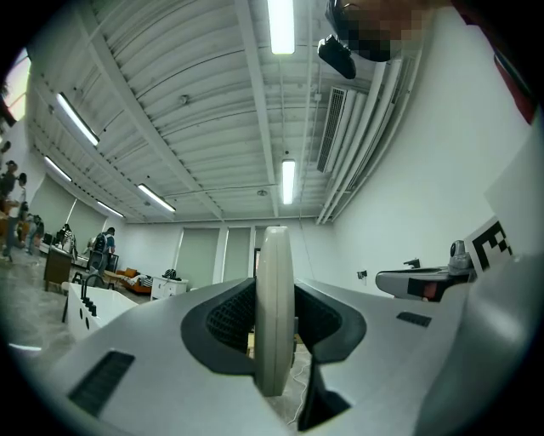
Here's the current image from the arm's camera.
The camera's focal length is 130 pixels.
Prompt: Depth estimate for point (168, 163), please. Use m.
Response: 1.963

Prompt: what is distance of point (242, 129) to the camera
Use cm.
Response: 173.2

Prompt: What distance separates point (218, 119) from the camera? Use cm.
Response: 156.1

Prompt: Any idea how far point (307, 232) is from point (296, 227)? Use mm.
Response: 385

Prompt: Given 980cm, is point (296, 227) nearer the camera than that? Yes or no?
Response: Yes.

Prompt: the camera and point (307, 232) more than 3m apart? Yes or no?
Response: Yes.

